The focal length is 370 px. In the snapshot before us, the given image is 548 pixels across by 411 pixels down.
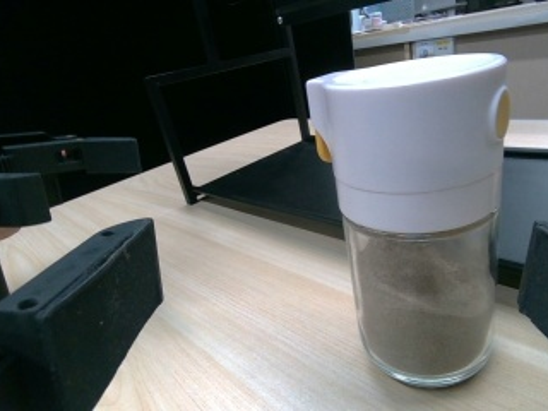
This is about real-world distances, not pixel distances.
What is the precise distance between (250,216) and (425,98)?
28.1 centimetres

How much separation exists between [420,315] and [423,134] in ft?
0.249

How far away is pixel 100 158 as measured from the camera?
0.257 metres

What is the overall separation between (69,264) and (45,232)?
1.501 ft

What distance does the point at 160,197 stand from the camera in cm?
48.9

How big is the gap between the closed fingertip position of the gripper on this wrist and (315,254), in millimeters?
181

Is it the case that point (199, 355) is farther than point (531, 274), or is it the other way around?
point (199, 355)

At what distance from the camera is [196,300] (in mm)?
267

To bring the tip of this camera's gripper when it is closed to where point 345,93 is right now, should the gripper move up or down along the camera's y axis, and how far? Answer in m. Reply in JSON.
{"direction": "up", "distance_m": 0.044}

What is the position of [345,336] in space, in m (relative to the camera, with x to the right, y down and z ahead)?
(0.040, 0.073, 0.205)

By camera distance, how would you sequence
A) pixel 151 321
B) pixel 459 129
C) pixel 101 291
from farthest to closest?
pixel 151 321 > pixel 459 129 > pixel 101 291

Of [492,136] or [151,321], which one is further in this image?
[151,321]

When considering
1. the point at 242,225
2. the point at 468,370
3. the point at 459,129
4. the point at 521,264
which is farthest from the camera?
the point at 242,225

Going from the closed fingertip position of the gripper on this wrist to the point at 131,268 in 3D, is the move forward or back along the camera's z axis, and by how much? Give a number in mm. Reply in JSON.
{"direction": "back", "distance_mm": 31}

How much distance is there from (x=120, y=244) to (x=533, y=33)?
1.669 m

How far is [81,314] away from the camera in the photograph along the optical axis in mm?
65

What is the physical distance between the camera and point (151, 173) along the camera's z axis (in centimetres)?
60.6

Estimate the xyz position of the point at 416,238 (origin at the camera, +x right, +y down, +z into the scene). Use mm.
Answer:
(53, 12, 134)

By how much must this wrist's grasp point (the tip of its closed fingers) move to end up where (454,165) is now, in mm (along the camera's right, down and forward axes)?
(42, -20, 7)

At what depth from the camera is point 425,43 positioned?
155.9cm

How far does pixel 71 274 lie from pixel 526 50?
1687 millimetres

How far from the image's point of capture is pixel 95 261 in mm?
72

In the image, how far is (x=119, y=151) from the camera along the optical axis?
0.834 ft

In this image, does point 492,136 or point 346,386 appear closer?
point 492,136

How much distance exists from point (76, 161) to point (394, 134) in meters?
0.223

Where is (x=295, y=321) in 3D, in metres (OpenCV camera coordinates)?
(0.013, 0.070, 0.226)

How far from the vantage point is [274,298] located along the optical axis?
250 mm
